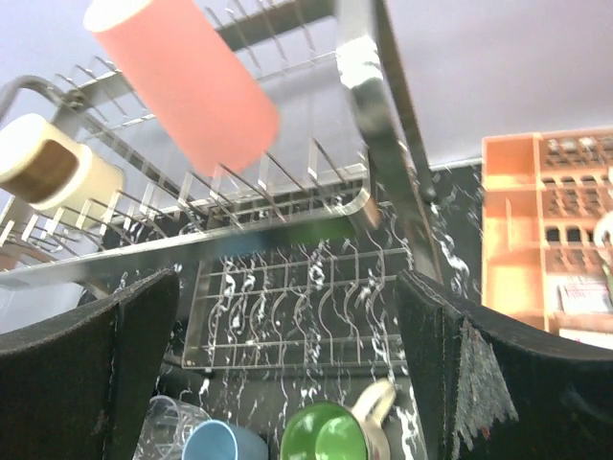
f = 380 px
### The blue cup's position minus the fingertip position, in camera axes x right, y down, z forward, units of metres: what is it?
(-0.113, 0.258, 0.348)

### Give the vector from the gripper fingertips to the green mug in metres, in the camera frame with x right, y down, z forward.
(0.033, 0.228, 0.315)

